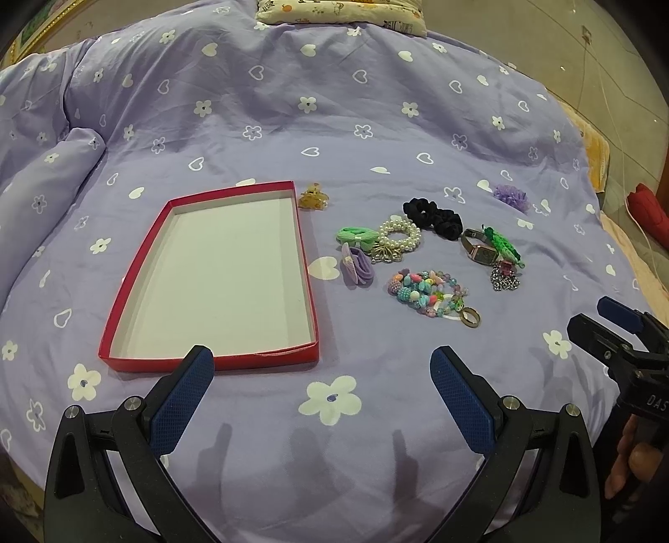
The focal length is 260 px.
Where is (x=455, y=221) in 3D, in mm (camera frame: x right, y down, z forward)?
(187, -76, 326)

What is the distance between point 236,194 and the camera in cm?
37.9

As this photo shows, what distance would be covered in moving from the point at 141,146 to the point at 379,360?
0.681 meters

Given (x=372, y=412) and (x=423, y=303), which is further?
(x=423, y=303)

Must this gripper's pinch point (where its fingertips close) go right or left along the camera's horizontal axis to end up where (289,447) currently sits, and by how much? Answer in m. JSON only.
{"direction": "left", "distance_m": 0.020}

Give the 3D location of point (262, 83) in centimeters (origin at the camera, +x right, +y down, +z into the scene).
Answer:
(-13.4, -42.3, 44.5)

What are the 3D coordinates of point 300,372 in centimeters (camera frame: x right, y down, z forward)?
(-1.7, 7.5, 19.0)

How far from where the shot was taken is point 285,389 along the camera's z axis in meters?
0.172

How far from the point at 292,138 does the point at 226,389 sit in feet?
1.636

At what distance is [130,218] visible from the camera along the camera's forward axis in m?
0.361

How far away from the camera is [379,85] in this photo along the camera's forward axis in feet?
1.582

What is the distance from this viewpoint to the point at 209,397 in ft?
0.524

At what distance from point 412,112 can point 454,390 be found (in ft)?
2.055

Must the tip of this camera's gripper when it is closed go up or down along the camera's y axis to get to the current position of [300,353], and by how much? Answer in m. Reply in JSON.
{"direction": "down", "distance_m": 0.024}

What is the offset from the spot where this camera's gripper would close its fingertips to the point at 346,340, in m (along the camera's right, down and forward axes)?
(0.020, 0.021, 0.084)

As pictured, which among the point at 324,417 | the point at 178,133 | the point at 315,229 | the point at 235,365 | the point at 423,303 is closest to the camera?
the point at 324,417

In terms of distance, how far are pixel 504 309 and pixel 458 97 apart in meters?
0.541

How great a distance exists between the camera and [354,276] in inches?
10.22

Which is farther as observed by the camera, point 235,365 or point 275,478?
point 235,365

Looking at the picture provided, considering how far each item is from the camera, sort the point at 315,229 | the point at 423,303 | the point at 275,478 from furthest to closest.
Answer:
the point at 315,229 → the point at 423,303 → the point at 275,478

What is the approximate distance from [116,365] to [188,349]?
0.260 feet

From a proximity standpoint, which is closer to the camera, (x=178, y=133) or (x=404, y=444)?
(x=404, y=444)

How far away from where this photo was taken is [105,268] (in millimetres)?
278

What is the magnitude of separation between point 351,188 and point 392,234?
123mm

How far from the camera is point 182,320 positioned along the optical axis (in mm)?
233

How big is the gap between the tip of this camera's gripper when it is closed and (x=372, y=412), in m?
0.070

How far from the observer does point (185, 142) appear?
1.534 ft
